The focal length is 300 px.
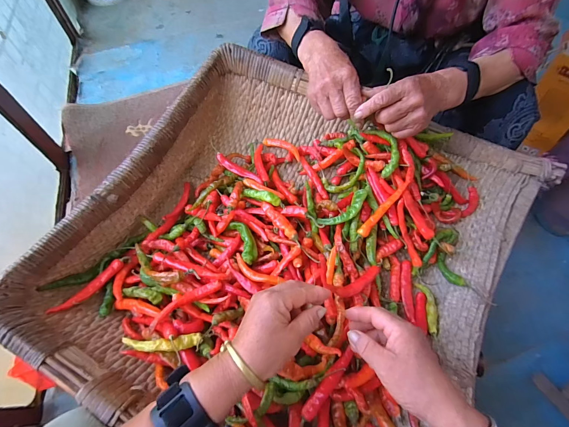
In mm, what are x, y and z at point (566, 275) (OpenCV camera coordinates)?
(754, 165, 798)

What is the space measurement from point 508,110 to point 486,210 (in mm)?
165

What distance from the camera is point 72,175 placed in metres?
1.01

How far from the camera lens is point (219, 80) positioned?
0.58 metres

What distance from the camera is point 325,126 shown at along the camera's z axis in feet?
1.87

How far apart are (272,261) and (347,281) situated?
115 mm

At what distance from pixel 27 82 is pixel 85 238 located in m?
0.88

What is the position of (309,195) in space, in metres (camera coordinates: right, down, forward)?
(0.039, -0.029, 0.470)

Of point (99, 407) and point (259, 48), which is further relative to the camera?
point (259, 48)

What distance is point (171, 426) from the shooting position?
0.775 feet

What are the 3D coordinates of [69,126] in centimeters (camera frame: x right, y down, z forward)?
(-80.0, -32.4, 109.9)

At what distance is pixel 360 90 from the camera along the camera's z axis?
1.378 ft

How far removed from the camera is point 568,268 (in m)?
0.81

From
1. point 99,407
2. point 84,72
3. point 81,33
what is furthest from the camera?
point 81,33

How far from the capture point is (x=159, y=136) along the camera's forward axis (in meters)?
0.48

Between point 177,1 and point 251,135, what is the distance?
1.50m

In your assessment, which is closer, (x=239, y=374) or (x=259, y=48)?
(x=239, y=374)

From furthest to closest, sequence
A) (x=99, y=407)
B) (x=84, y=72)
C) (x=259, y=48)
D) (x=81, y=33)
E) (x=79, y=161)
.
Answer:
(x=81, y=33)
(x=84, y=72)
(x=79, y=161)
(x=259, y=48)
(x=99, y=407)

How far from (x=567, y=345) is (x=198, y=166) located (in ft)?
3.07

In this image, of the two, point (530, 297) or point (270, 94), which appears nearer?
point (270, 94)

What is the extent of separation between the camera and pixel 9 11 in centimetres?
96.9

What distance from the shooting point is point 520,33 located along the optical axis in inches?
18.11

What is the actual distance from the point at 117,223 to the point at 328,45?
17.09 inches
